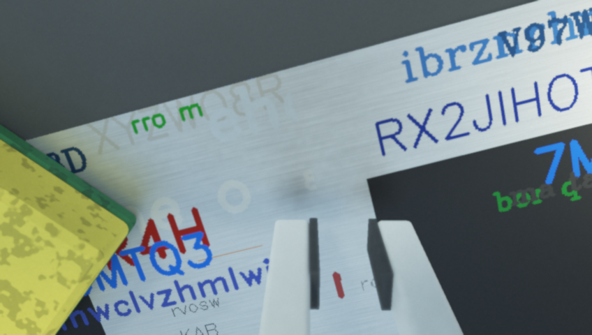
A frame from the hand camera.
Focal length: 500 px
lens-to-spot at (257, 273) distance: 15.6 centimetres
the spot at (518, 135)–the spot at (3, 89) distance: 14.7 centimetres
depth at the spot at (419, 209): 14.9 centimetres
